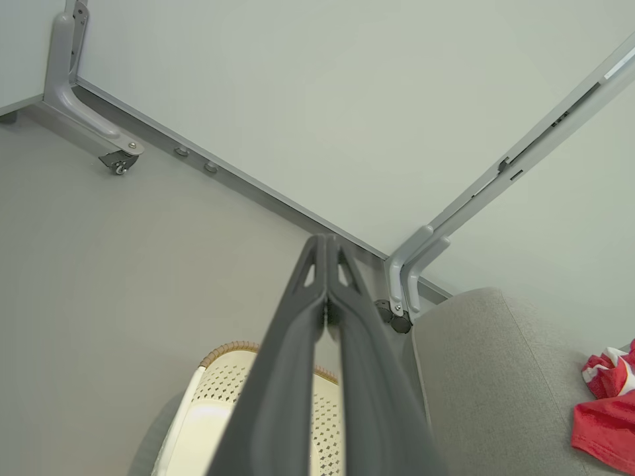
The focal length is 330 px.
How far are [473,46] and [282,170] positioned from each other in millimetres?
503

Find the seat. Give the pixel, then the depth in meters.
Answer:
[488,370], 0.552 meters

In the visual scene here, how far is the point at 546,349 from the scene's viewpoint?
0.546 metres

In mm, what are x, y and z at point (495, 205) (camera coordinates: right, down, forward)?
(477, -88, 861)

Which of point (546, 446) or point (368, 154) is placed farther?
point (368, 154)

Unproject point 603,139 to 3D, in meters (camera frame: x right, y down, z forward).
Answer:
(0.674, -0.233, 0.733)

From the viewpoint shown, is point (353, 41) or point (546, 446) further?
point (353, 41)

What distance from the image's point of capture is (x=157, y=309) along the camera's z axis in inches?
22.55

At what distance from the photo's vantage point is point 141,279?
58.8 cm

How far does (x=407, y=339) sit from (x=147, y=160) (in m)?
0.759

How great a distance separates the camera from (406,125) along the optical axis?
746 millimetres

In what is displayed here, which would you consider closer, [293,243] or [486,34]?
[486,34]

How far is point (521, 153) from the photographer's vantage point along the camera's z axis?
77.5 centimetres

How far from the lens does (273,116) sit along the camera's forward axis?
0.748 metres

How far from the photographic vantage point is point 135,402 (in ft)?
1.533

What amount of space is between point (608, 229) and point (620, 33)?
20.51 inches

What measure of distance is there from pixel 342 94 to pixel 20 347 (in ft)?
2.357

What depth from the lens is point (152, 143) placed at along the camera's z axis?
32.81 inches
